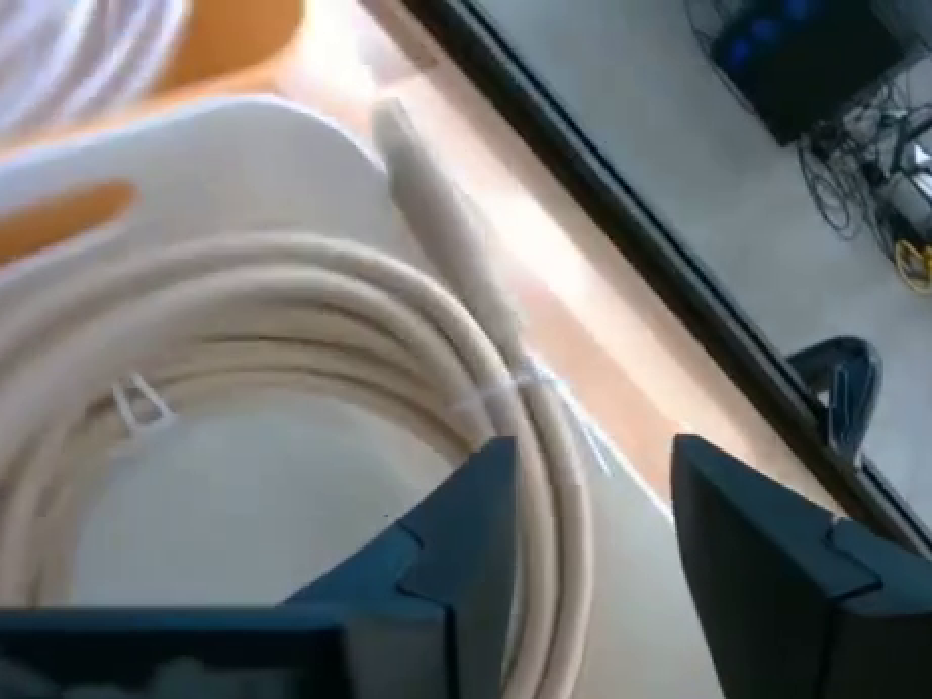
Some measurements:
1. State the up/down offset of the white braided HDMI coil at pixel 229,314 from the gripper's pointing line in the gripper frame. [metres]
0.017 up
